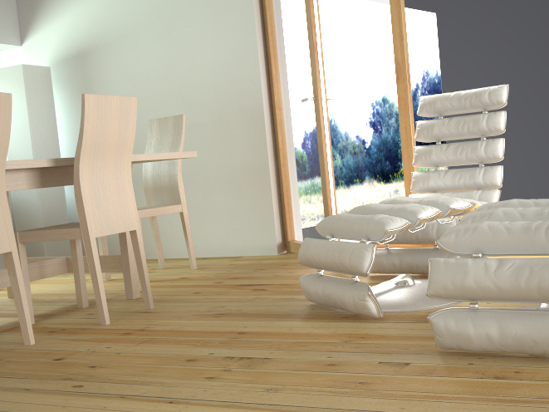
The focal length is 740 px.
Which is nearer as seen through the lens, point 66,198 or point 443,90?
point 443,90

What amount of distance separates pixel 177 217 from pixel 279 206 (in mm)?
829

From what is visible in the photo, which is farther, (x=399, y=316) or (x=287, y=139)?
(x=287, y=139)

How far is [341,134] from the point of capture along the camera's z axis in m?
26.2

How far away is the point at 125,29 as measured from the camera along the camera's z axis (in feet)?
18.5

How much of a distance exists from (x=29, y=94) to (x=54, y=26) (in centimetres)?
68

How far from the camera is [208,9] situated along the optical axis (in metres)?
5.28

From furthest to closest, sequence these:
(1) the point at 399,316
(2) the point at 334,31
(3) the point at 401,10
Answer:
(2) the point at 334,31
(3) the point at 401,10
(1) the point at 399,316

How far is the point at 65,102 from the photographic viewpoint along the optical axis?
5988mm

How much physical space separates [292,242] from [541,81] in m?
1.94

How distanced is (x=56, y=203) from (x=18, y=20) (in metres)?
1.57

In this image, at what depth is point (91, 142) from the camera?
3304 millimetres

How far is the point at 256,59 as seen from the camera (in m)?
5.13

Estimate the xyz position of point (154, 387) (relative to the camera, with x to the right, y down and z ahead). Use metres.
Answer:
(-0.36, 0.55, 2.25)

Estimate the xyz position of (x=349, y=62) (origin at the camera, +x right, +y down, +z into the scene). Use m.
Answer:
(2.72, -5.19, 26.66)

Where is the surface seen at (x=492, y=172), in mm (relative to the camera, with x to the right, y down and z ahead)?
(1197, -185, 3996)

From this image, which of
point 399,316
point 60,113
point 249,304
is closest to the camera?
point 399,316

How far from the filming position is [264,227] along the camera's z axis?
523cm

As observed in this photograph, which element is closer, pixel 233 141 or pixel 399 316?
pixel 399 316

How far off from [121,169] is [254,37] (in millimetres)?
1972

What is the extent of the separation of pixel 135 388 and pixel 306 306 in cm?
116

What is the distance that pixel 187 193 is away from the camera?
18.1 feet

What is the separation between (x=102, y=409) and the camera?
2088mm
